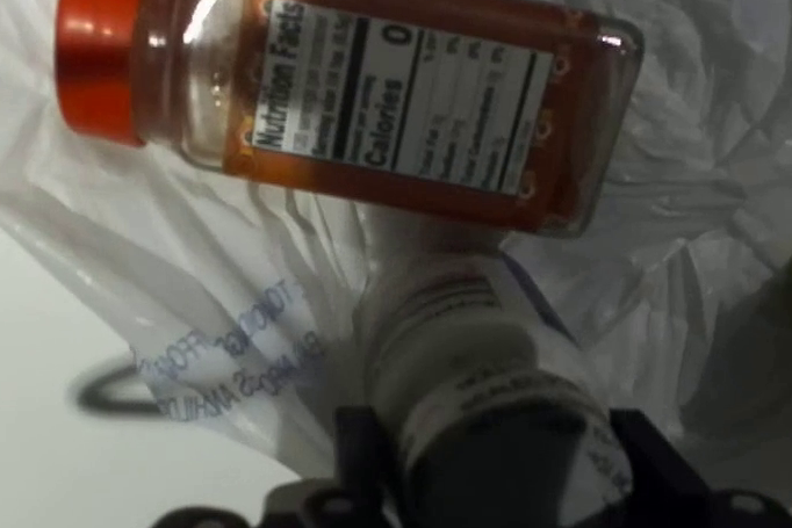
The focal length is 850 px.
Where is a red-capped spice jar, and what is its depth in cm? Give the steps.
Position in the image: (336, 77)
Opposite edges: (58, 18), (614, 138)
Apparent span = √((614 - 58)² + (138 - 18)²) = 569 px
Actual span ≈ 10.6 cm
Distance from the camera = focal length · actual span / apparent span = 850 · 10.6 / 569 = 15.8 cm
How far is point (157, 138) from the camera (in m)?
0.172
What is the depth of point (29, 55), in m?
0.197
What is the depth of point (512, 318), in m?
0.157
